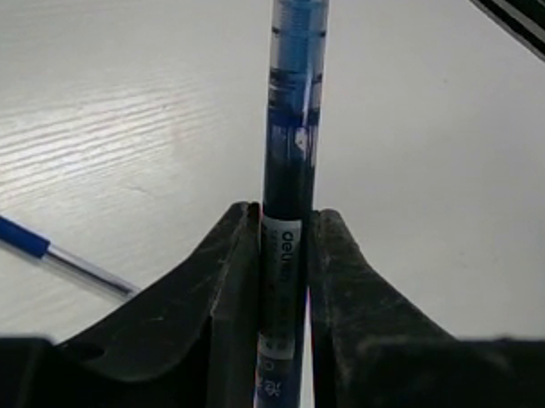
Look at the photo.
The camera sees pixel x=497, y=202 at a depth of 55 centimetres.
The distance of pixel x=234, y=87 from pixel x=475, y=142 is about 21 centimetres.
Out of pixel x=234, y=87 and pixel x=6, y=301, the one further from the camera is pixel x=234, y=87.
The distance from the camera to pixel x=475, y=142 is 56 centimetres.
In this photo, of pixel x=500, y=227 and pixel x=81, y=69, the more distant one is pixel x=500, y=227.
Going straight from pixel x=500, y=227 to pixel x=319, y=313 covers 48 centimetres.
